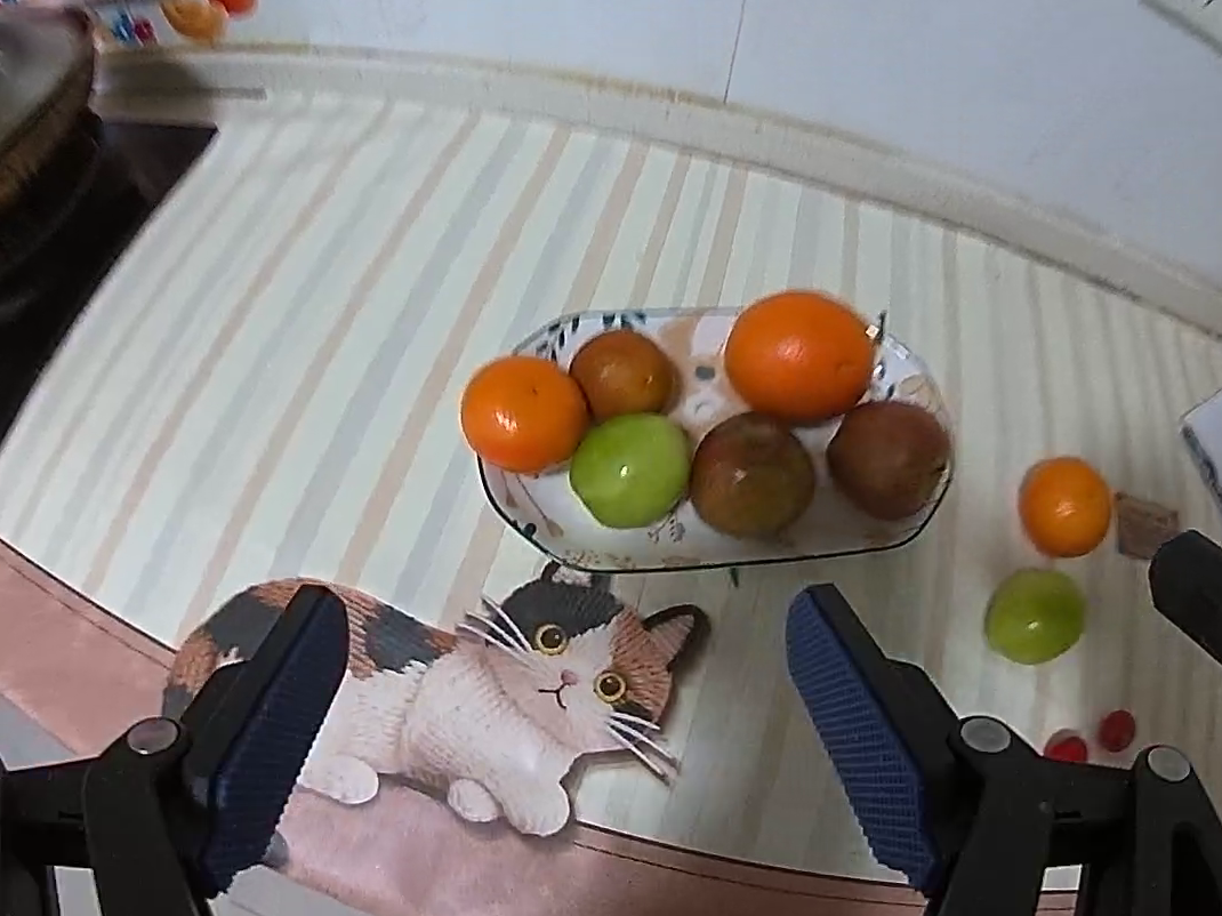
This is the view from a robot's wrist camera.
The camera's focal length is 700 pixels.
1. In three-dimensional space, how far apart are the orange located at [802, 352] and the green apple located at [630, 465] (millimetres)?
about 108 millimeters
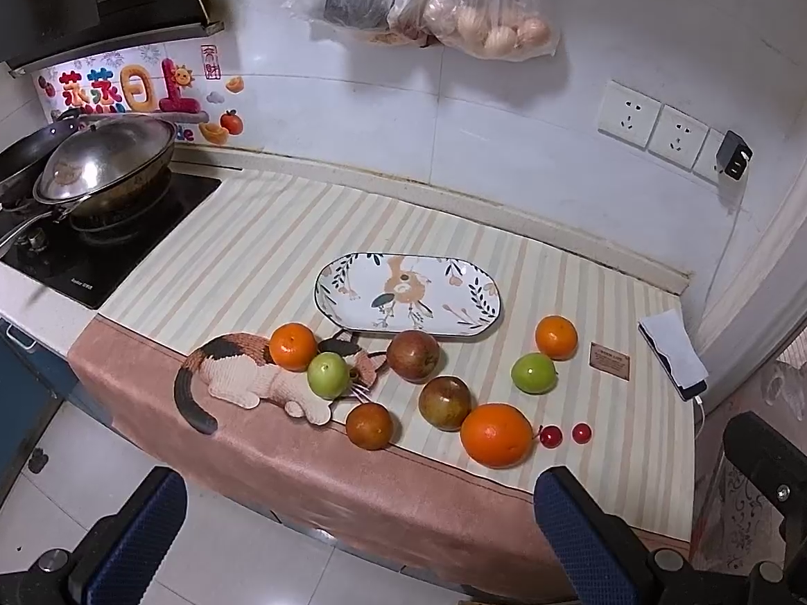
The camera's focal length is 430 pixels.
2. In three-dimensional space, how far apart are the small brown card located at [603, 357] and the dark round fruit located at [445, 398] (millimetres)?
about 302 millimeters
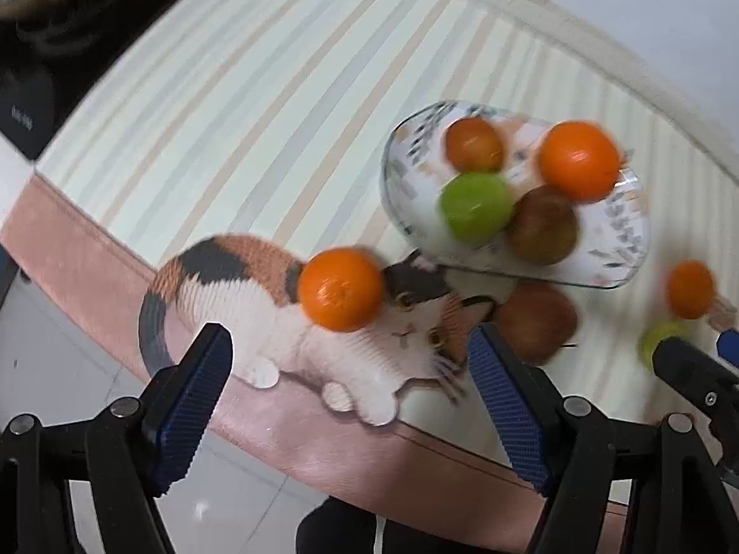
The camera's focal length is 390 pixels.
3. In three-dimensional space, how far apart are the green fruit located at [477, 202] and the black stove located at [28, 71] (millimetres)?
about 602 millimeters
